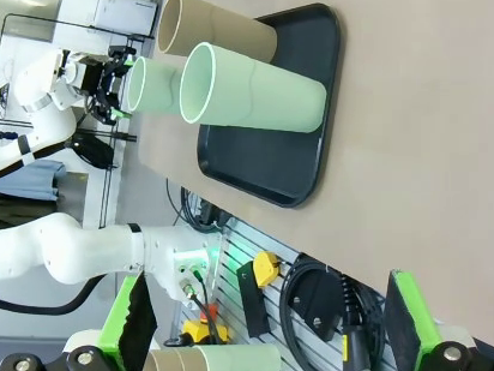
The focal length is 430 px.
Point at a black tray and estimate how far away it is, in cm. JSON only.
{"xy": [275, 165], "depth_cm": 59.3}
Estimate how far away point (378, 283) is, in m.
0.421
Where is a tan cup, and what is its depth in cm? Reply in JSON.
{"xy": [192, 21], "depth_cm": 53.2}
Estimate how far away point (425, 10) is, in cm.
40.1
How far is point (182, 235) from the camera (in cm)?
100.9
